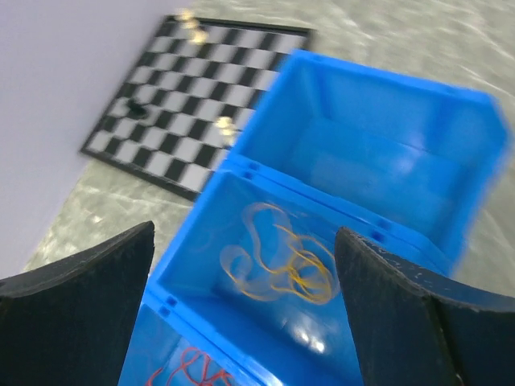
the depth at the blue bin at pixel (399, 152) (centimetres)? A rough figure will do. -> About 39 centimetres from the camera.
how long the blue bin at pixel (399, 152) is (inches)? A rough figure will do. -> Around 9 inches, longest side.
